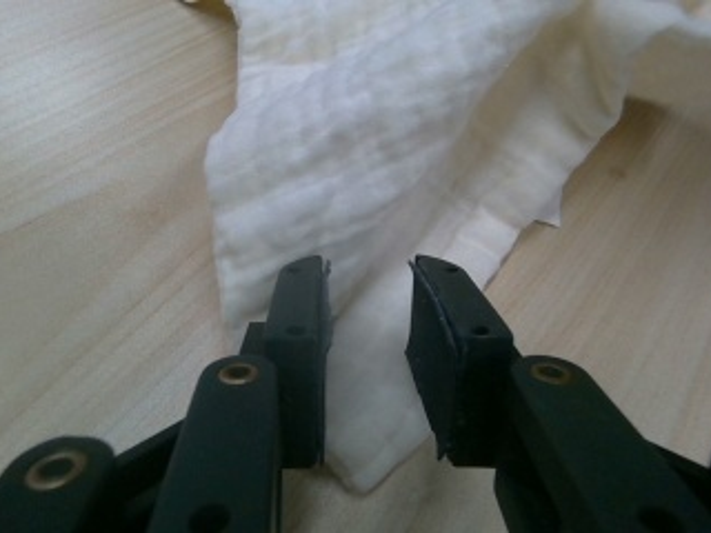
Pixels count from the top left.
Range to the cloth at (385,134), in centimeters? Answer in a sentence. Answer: The range from the camera to the cloth at (385,134) is 13.2 centimeters.
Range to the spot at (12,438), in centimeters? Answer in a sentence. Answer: The range from the camera to the spot at (12,438) is 9.4 centimeters.
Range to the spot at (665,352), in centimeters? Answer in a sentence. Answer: The range from the camera to the spot at (665,352) is 13.5 centimeters.
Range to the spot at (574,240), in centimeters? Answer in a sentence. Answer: The range from the camera to the spot at (574,240) is 15.1 centimeters.
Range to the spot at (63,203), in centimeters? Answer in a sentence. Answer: The range from the camera to the spot at (63,203) is 12.5 centimeters.
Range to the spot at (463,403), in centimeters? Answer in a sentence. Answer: The range from the camera to the spot at (463,403) is 7.3 centimeters.
